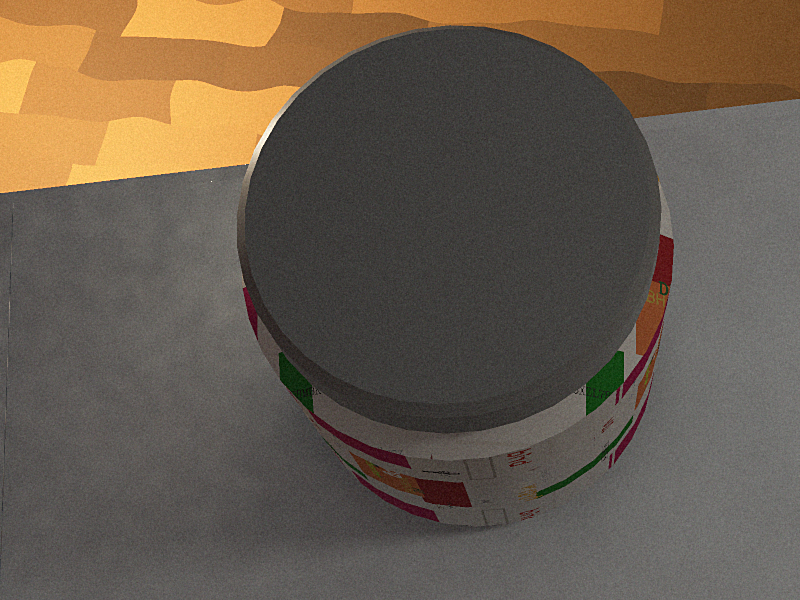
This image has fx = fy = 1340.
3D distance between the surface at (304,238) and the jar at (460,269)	2.9 cm
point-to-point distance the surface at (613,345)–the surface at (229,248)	14.3 cm
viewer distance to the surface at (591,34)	87.5 cm
